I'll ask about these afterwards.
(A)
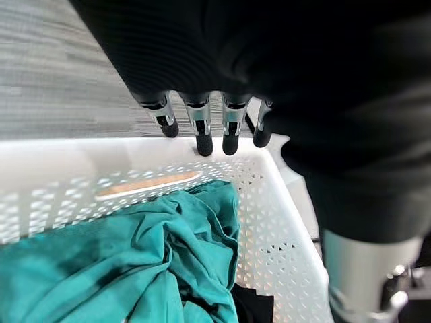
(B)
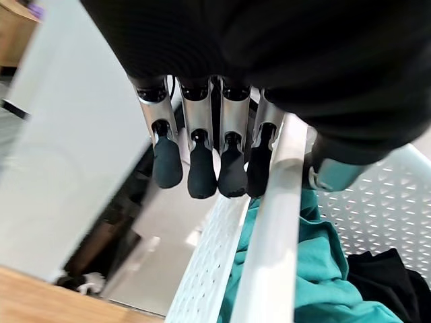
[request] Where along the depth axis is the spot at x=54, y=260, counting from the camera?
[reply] 9.8 inches
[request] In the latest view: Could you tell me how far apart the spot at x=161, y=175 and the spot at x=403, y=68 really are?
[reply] 3.8 inches
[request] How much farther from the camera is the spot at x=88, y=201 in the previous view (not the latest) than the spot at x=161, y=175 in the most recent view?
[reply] 2.4 inches
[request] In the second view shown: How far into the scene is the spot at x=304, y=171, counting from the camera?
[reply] 4.0 inches
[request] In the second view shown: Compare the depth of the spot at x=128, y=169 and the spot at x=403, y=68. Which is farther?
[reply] the spot at x=128, y=169
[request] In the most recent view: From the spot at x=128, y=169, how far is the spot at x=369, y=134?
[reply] 9.4 inches
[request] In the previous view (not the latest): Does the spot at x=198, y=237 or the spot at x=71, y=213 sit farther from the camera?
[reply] the spot at x=198, y=237
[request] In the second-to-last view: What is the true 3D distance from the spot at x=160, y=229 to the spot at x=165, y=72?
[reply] 6.6 inches
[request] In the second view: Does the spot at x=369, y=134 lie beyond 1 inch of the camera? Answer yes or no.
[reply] yes
